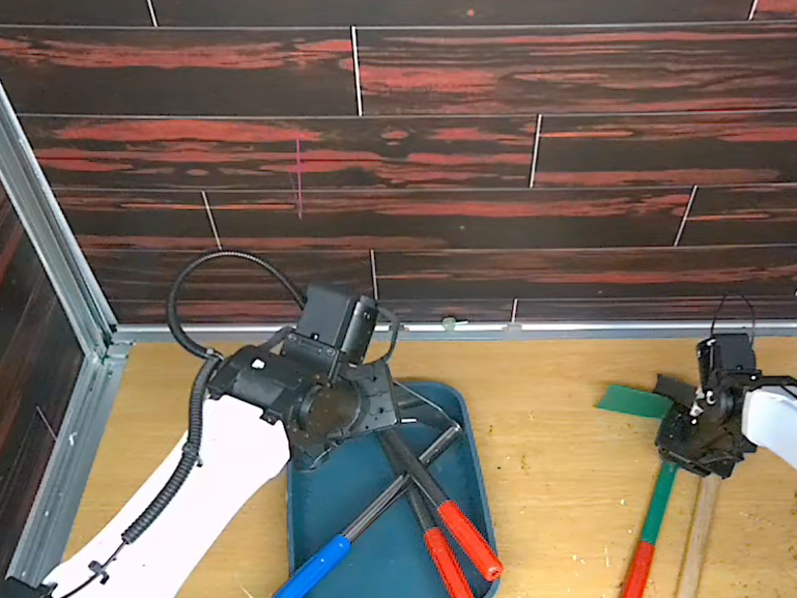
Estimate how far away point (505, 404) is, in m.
1.132
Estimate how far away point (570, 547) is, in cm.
99.3
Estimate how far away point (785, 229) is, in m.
1.108
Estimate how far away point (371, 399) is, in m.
0.740
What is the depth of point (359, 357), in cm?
64.8
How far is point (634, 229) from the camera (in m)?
1.087
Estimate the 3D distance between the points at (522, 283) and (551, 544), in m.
0.422
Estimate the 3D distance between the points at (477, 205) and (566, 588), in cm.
52.7
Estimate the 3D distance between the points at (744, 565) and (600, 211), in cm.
51.5
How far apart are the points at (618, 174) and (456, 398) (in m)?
0.378
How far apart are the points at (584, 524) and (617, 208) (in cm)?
44.5
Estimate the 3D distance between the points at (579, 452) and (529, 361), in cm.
19.5
